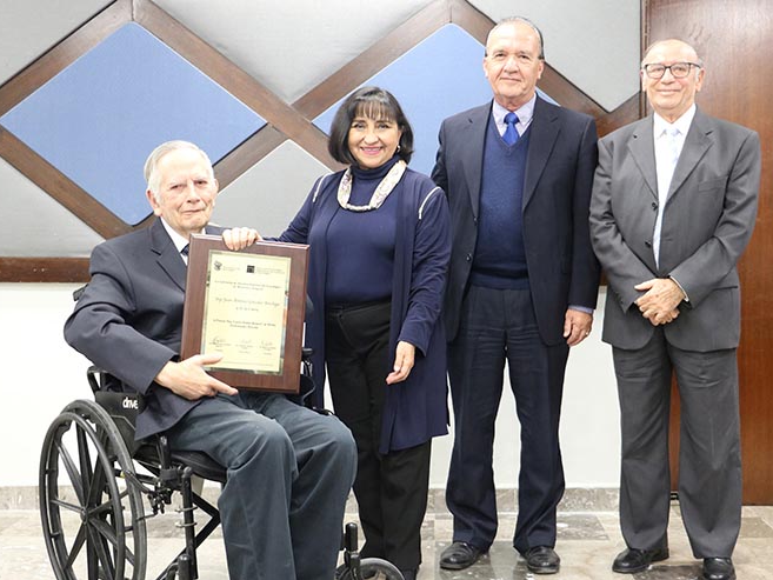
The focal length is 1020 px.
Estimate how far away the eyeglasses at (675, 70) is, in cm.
289.6
